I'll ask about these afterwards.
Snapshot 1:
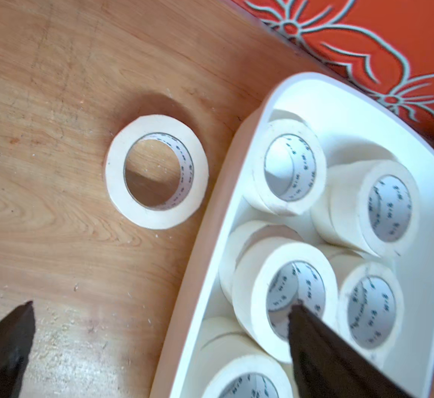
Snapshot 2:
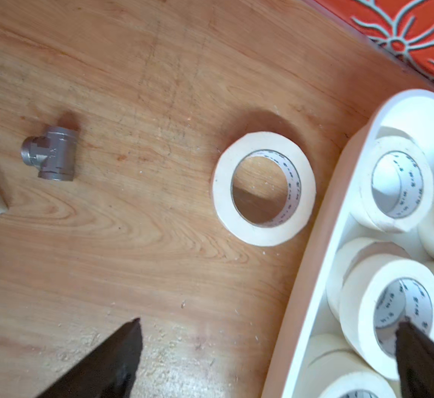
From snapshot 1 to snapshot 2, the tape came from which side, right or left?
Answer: left
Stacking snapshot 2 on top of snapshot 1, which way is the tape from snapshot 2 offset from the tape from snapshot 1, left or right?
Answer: right
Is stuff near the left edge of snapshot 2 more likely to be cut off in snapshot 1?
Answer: yes
